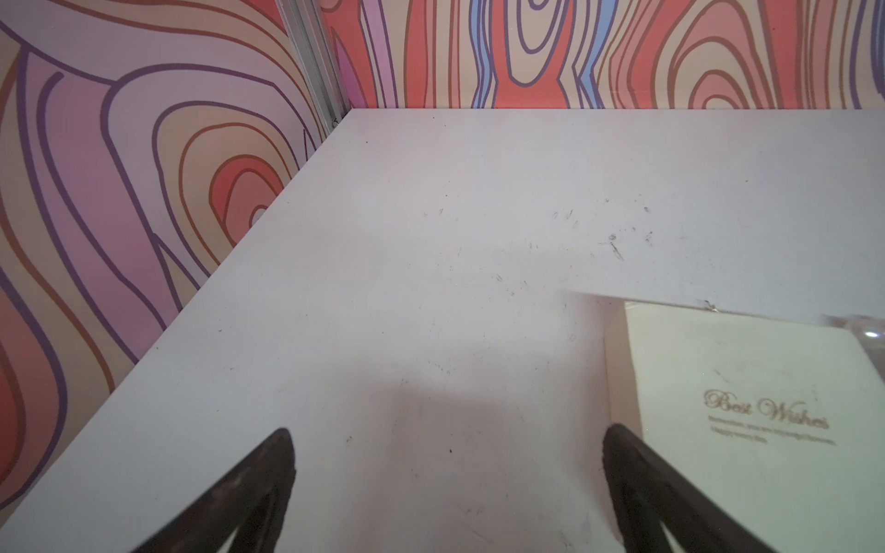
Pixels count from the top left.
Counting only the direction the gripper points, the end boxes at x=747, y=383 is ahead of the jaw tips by 1.2 inches.
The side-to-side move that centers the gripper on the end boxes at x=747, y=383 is 4.8 inches right.
